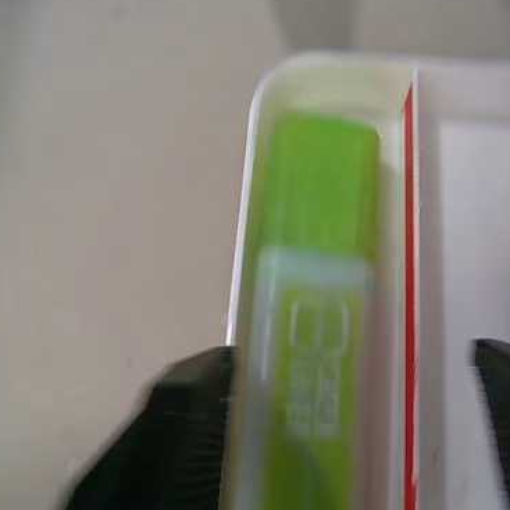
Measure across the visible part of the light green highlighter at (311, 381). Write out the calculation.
Real size ≈ 2.6 cm
Endpoints: (245, 378), (367, 385)
Size in the image = √((367 − 245)² + (385 − 378)²) = 122 px
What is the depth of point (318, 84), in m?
0.15
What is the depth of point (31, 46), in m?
0.16
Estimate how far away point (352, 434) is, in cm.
11.4
